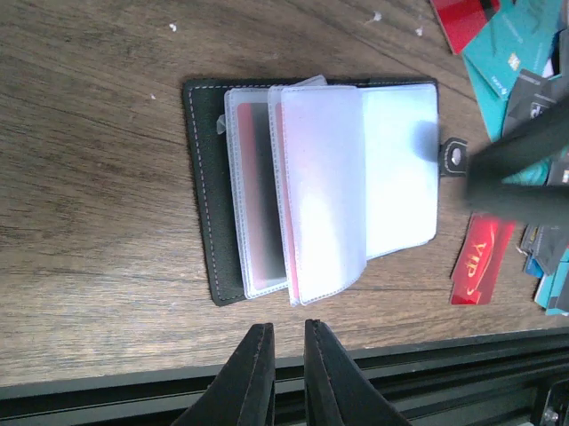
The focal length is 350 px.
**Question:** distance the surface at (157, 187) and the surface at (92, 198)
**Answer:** 2.6 cm.

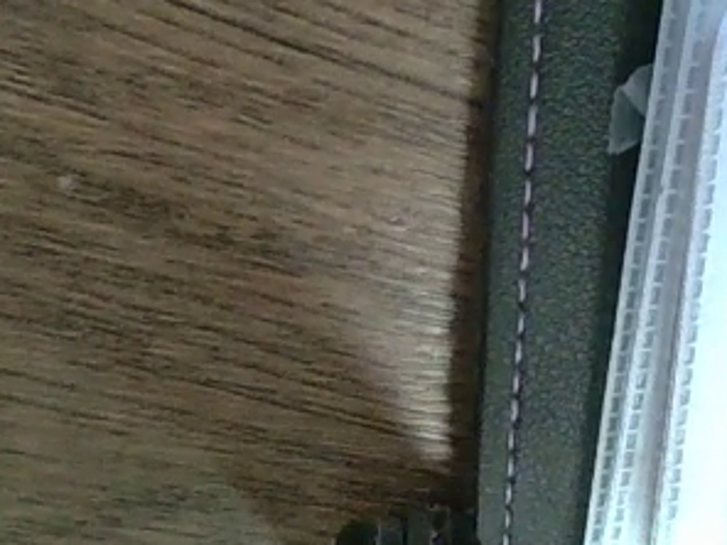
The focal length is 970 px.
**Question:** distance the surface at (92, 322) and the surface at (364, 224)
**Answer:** 2.4 cm.

